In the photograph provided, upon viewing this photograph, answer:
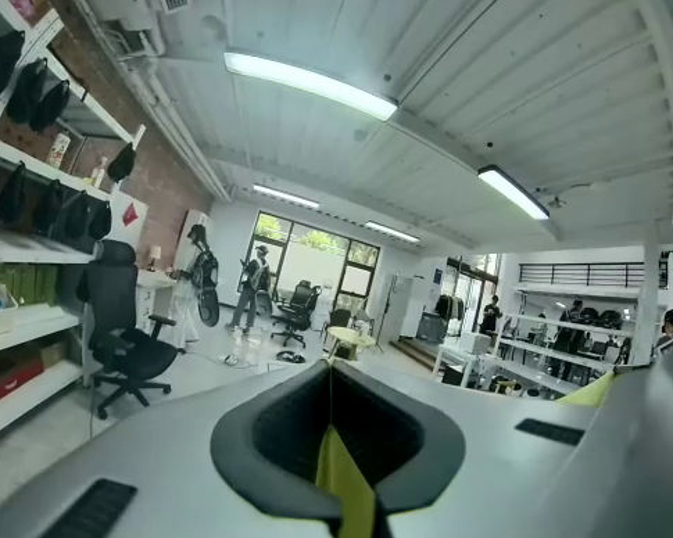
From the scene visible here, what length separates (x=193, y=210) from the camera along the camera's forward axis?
16.669 ft

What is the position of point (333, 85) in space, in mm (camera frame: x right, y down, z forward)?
(-20, -1605, 1503)

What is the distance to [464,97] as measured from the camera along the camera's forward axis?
5.524ft

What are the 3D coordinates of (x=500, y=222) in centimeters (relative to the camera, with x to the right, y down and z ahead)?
(380.6, -106.0, 419.2)

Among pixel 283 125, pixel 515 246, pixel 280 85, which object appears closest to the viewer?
pixel 280 85

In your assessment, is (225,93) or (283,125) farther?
(283,125)

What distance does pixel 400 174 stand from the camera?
3645 millimetres

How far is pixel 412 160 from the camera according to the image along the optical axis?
313.5 cm

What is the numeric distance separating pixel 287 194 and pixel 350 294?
3.99 m

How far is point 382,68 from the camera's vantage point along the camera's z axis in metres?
1.64

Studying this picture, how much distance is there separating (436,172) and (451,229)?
2.81 m

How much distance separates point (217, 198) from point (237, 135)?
359.6 centimetres

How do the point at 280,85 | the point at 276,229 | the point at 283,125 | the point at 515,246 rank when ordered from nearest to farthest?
the point at 280,85 < the point at 283,125 < the point at 515,246 < the point at 276,229

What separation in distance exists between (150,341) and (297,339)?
12.012ft

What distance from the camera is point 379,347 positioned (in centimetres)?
672.5

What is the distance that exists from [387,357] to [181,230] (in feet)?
21.53

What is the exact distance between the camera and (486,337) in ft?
11.78

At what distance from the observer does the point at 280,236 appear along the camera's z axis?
6.85 metres

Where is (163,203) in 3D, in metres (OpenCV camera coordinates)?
(-3.504, -1.317, 3.482)

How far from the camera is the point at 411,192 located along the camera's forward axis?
4.21m

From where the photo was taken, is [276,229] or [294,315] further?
[276,229]

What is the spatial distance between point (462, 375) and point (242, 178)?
708.5 centimetres
